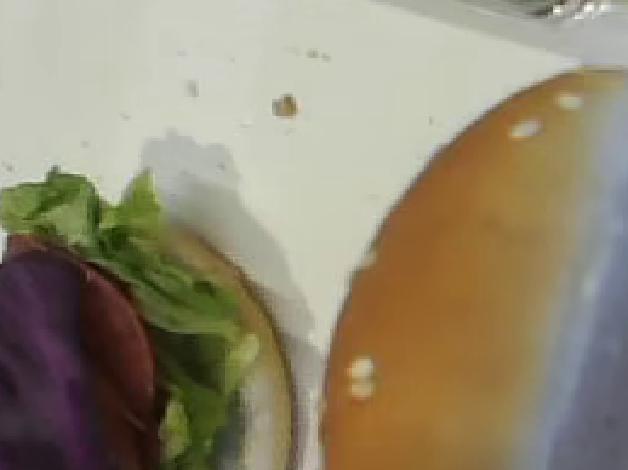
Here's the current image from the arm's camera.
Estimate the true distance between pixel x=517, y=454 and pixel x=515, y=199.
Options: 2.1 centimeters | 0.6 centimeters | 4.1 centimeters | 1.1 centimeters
2.1 centimeters
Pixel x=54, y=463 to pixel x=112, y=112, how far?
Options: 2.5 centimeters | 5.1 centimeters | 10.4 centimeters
10.4 centimeters
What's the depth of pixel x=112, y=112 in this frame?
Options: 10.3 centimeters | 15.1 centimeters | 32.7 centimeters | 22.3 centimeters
32.7 centimeters
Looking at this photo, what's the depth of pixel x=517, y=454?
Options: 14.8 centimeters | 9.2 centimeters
9.2 centimeters
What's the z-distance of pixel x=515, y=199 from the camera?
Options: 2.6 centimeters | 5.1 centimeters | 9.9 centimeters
9.9 centimeters
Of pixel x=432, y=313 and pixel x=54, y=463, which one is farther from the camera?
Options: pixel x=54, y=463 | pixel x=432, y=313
pixel x=54, y=463
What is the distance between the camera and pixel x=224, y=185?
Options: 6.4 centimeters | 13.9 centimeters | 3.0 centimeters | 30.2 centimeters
30.2 centimeters
